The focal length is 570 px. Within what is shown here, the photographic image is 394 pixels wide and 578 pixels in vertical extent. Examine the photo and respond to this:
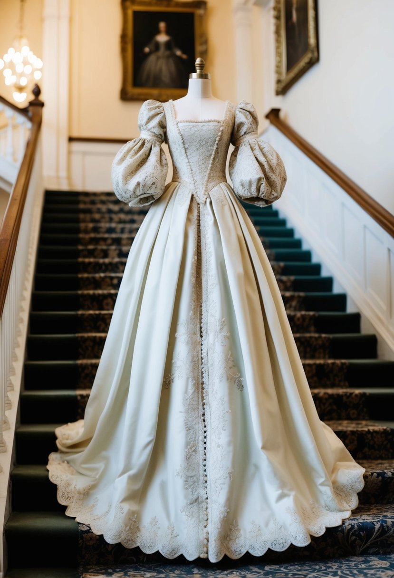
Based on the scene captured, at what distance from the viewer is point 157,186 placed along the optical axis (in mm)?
2189

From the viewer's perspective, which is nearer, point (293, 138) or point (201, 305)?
point (201, 305)

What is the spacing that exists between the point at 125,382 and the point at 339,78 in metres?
3.19

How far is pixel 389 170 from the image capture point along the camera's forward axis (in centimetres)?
352

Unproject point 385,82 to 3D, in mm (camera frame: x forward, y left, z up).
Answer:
(3543, -1177, 1292)

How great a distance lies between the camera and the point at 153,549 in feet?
6.20

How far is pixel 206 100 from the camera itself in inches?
92.6

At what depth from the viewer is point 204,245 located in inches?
85.6

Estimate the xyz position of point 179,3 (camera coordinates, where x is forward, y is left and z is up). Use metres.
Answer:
(6.91, 0.21, 3.48)

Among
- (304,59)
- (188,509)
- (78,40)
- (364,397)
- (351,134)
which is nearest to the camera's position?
(188,509)

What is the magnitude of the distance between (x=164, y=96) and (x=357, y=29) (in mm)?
3264

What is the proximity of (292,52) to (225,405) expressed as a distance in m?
4.36

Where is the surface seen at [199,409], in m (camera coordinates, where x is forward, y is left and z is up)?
(2.01, -0.01, -0.43)

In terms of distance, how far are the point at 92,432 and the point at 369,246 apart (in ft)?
7.16

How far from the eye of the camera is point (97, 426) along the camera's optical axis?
2.24m

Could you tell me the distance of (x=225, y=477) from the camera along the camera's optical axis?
1903 millimetres

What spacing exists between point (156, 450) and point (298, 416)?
0.53 m

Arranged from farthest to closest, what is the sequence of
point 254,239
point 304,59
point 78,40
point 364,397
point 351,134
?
point 78,40 > point 304,59 > point 351,134 > point 364,397 > point 254,239

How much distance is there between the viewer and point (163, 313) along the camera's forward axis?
205 centimetres

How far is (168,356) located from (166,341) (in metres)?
0.08

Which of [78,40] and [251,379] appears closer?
[251,379]

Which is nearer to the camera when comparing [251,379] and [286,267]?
[251,379]

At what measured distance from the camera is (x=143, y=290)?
2.21m
